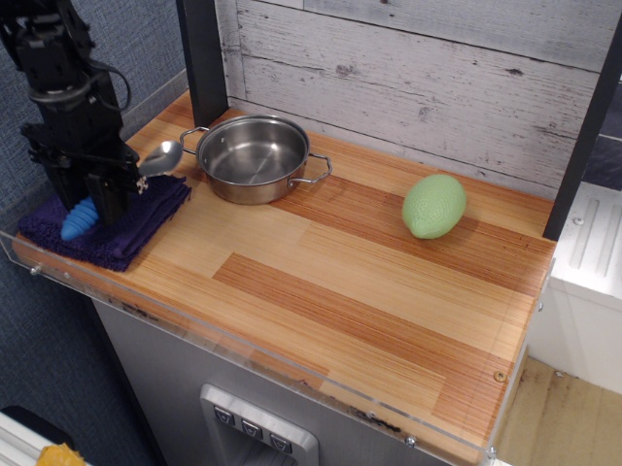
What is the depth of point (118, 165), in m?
0.422
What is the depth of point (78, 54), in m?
0.374
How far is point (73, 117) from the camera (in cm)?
39.0
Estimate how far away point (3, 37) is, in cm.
35.5
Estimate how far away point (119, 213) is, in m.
0.453
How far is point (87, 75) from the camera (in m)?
0.401
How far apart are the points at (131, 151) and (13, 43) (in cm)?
9.7
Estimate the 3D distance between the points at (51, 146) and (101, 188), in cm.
4.7
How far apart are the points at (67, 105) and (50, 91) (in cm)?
1.3
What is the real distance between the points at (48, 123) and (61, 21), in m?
0.068
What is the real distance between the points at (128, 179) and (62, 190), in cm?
6.3
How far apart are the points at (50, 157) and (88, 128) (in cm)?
4.7
